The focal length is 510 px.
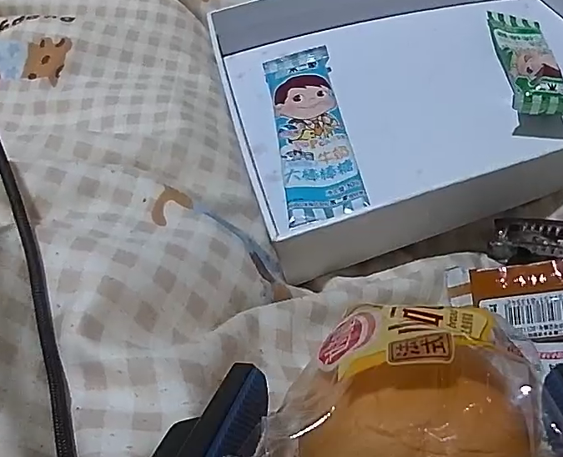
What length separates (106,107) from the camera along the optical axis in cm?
25.5

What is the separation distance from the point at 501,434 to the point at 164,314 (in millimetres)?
103

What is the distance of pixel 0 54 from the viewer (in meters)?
0.257

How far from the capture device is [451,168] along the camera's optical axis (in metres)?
0.259

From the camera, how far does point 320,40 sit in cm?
33.8

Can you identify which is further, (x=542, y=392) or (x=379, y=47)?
(x=379, y=47)

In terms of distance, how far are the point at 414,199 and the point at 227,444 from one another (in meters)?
0.143

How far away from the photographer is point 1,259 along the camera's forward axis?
142 millimetres

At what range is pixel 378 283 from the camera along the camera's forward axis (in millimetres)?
211

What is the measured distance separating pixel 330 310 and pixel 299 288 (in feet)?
0.124

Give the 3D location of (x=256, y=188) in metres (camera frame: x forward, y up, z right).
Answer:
(0.222, 0.017, -0.011)

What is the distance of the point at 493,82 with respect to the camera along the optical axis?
0.964ft

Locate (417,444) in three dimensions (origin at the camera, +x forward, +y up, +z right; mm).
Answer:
(88, -41, 24)

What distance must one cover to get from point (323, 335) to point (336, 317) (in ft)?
0.037

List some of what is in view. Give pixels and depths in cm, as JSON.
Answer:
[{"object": "white cardboard tray", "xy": [430, 105], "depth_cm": 28.9}]

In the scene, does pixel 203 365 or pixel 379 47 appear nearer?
pixel 203 365

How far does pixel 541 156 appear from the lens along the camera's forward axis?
0.680 ft

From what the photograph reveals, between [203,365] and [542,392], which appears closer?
[542,392]
